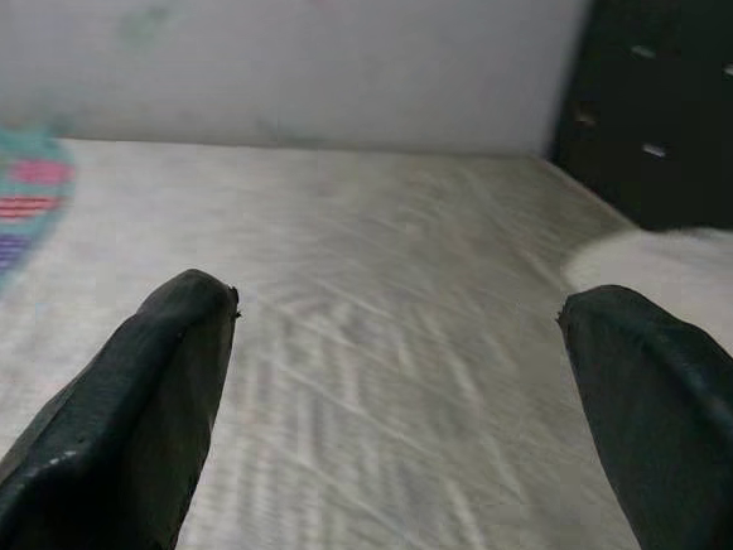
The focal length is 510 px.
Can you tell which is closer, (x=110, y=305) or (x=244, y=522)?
(x=244, y=522)

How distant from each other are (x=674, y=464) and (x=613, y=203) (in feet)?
4.037

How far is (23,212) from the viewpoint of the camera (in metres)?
0.880

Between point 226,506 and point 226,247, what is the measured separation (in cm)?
48.1

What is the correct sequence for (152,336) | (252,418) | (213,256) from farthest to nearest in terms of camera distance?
(213,256) → (252,418) → (152,336)

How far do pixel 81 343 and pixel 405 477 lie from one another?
1.382ft

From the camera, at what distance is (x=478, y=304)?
2.584 ft

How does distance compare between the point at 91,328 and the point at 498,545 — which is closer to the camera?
the point at 498,545

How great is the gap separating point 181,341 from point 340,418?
510 mm

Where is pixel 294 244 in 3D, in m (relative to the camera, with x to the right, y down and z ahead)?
(-0.124, -0.053, 0.883)

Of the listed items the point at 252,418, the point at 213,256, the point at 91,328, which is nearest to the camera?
the point at 252,418

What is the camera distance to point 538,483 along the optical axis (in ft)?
1.692

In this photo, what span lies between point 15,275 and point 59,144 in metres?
0.550

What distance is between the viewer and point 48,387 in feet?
1.826

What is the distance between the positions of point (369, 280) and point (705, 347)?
2.421 ft

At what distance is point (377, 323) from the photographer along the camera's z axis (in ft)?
2.346

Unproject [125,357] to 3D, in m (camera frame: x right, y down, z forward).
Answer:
(-0.031, 0.011, 0.066)

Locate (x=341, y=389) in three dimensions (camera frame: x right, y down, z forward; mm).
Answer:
(-29, 134, 599)

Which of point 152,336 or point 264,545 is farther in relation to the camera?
point 264,545

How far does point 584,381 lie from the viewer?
9.8 cm

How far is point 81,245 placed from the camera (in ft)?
2.679

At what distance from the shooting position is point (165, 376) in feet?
0.221

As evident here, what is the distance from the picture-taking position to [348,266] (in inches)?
33.11
